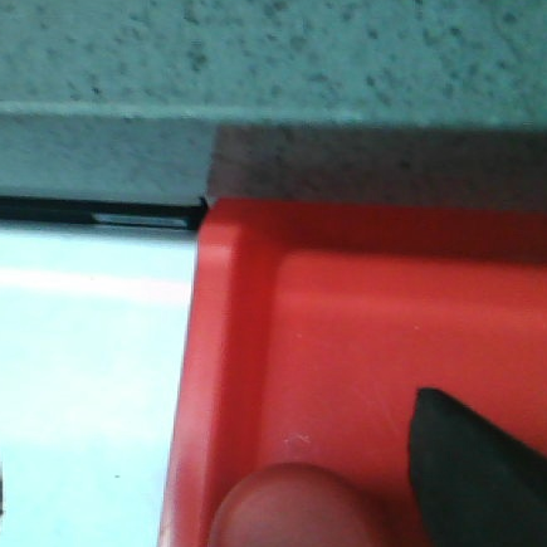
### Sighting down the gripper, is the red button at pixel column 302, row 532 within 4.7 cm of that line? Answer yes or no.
Yes.

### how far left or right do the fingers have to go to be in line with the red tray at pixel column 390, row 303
0.06 m right.

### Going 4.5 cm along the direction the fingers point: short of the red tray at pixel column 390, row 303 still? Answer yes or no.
Yes.

